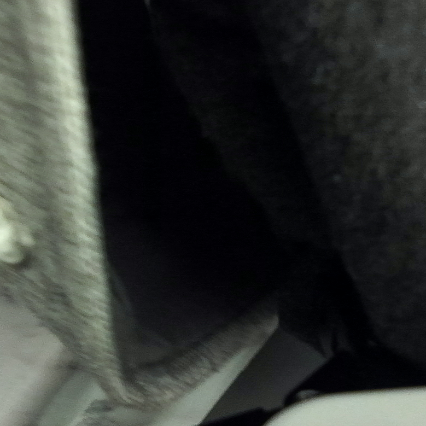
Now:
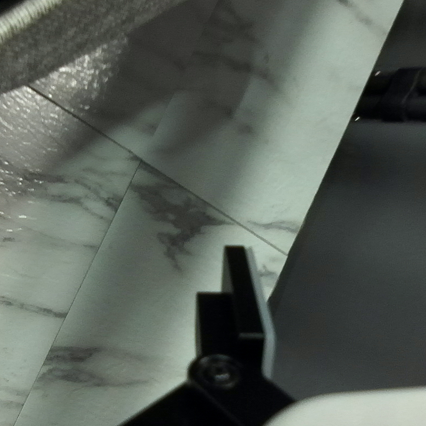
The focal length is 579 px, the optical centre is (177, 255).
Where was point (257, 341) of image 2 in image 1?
on the gripper
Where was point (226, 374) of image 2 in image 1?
on the gripper
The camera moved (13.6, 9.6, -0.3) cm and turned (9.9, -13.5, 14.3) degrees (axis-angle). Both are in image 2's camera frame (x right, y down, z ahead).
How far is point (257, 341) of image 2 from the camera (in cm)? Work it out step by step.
Same point in image 1: it moves with the camera, so can't triangulate
Depth by eye ≈ 10.9 cm
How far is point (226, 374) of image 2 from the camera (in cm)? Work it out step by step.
Same point in image 1: it moves with the camera, so can't triangulate
Depth by eye ≈ 10.3 cm
